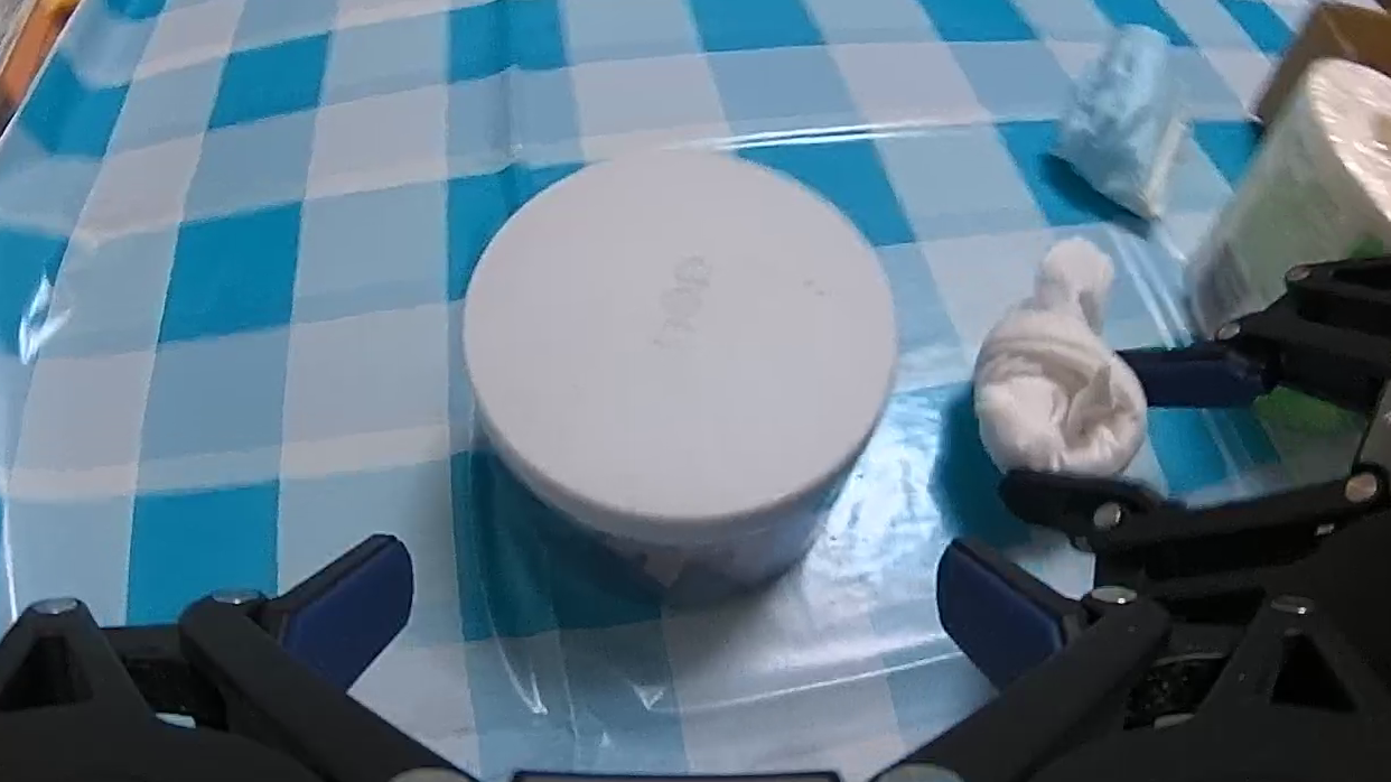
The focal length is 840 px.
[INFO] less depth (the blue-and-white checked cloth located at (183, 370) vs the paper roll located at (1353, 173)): the paper roll
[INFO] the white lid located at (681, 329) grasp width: 0.098 metres
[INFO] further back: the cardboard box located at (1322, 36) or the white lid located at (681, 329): the cardboard box
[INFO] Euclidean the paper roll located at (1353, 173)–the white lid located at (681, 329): 0.208 metres
